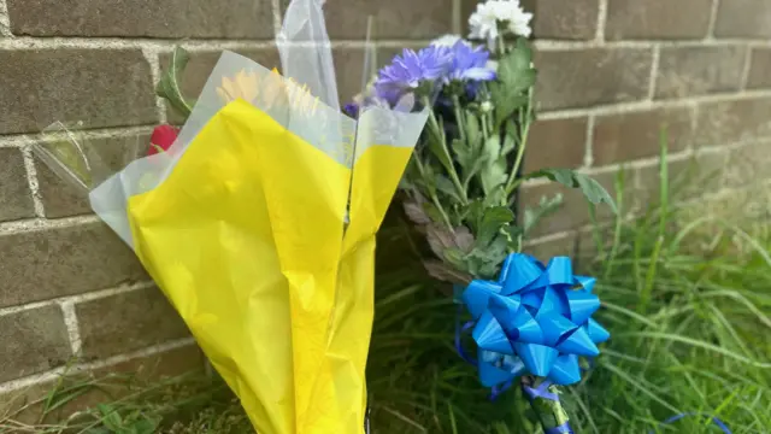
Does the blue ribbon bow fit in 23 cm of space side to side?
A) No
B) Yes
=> B) Yes
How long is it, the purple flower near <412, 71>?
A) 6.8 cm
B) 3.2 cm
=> A) 6.8 cm
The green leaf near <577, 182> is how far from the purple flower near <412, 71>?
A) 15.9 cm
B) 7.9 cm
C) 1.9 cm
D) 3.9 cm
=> A) 15.9 cm
